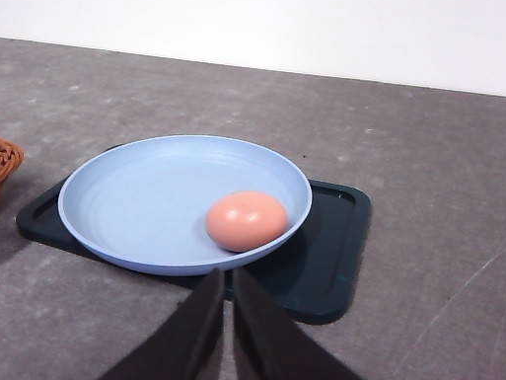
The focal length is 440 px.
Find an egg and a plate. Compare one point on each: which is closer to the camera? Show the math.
Egg: pixel (245, 219), depth ≈ 30.8 cm
Plate: pixel (135, 203), depth ≈ 37.7 cm
Depths: 30.8 < 37.7
Closer: egg
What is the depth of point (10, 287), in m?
0.303
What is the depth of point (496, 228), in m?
0.366
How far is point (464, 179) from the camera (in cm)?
43.5
